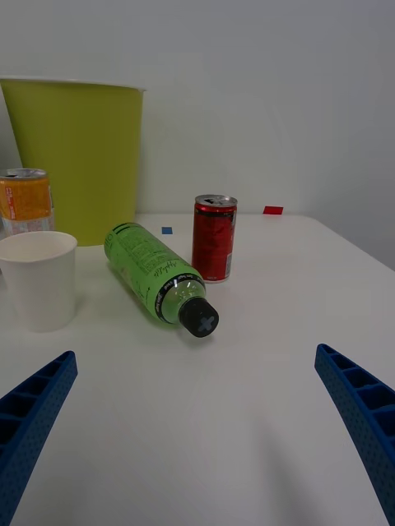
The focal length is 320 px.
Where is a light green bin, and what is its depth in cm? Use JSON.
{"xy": [76, 157], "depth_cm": 43.9}
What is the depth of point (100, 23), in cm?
51.9
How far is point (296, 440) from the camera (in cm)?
22.3
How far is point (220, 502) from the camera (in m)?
0.185
